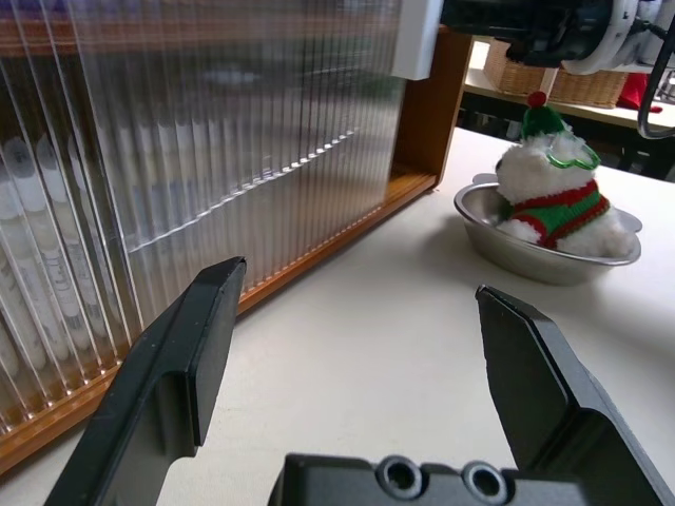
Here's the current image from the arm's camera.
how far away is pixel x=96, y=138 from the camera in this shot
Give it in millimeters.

156mm

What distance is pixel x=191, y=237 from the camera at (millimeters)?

211mm

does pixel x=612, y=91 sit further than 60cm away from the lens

yep

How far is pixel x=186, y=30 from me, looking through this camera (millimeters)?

166mm

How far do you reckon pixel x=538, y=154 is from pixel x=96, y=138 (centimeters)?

28.4cm

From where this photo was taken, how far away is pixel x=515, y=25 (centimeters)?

29.1cm

